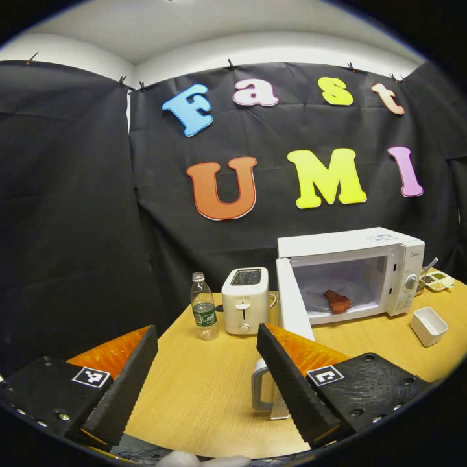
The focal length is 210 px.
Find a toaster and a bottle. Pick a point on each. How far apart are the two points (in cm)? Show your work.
Toaster: pixel (246, 307), depth: about 46.6 cm
Bottle: pixel (203, 309), depth: about 47.4 cm
Offset in the image plane: about 10.5 cm
Depth offset = 47.4 - 46.6 = 0.8 cm
Total distance = sqrt(offset in the image plane^2 + depth offset^2) = sqrt(10.5^2 + 0.8^2) = 10.5 cm
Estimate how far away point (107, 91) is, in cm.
69.0
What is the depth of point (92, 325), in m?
0.639
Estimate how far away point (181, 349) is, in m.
0.454
